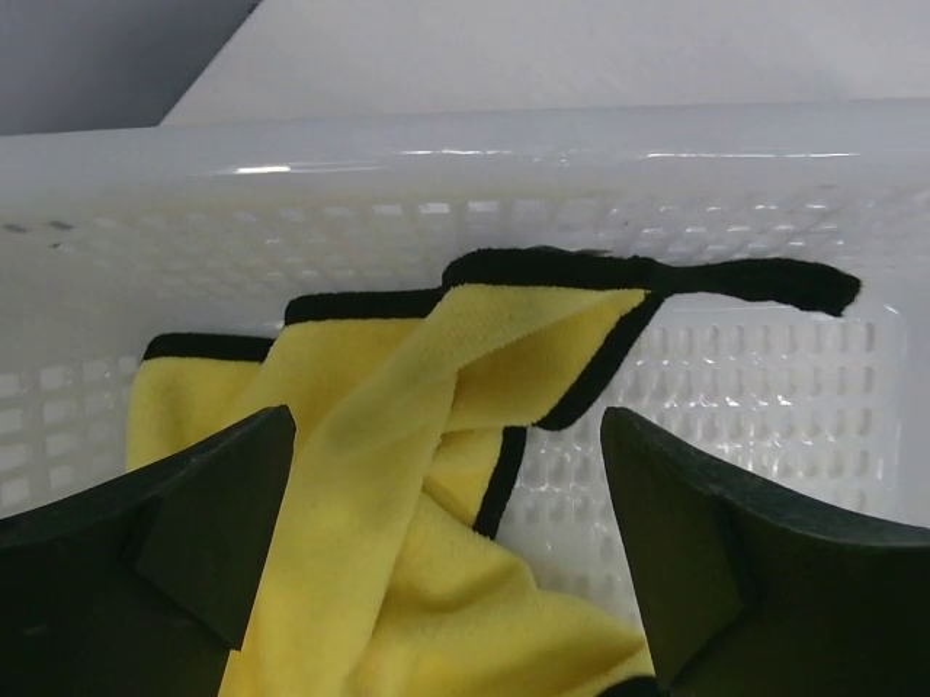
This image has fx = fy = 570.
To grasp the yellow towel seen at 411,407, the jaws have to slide left.
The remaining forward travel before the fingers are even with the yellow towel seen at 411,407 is 1.2 cm.
